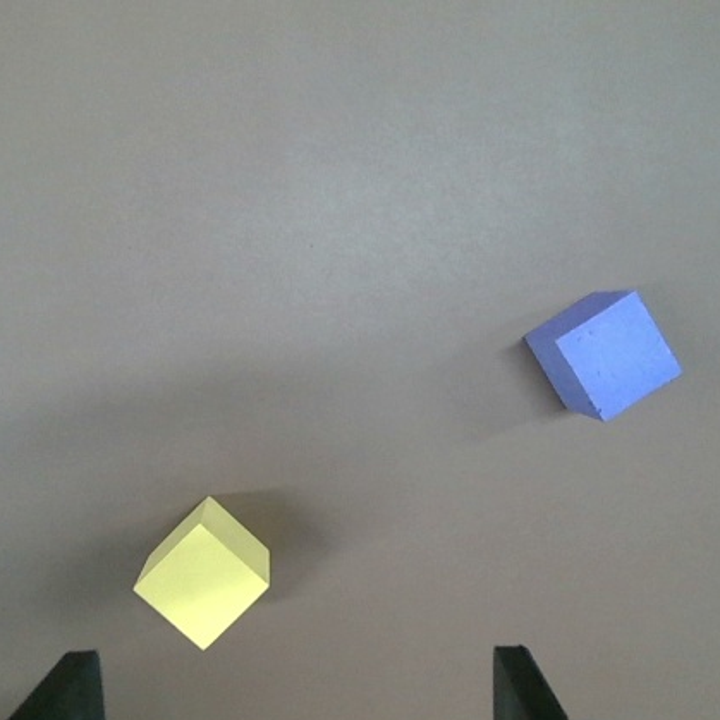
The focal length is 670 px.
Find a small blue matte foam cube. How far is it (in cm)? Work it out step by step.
Location: (602, 351)
Edges: (553, 385), (654, 323)
Size in pixels = √((654 − 553)² + (385 − 323)²) = 119 px
Real size ≈ 7.5 cm
Distance from the camera = focal length × real size ÷ size in pixels = 670 × 7.5 ÷ 119 = 42.2 cm
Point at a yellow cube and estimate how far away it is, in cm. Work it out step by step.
Location: (208, 571)
Edges: (163, 616), (248, 531)
Size in pixels = √((248 − 163)² + (616 − 531)²) = 120 px
Real size ≈ 7.8 cm
Distance from the camera = focal length × real size ÷ size in pixels = 670 × 7.8 ÷ 120 = 43.5 cm
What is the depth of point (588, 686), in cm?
51.0
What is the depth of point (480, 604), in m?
0.49
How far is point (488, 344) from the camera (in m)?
0.46
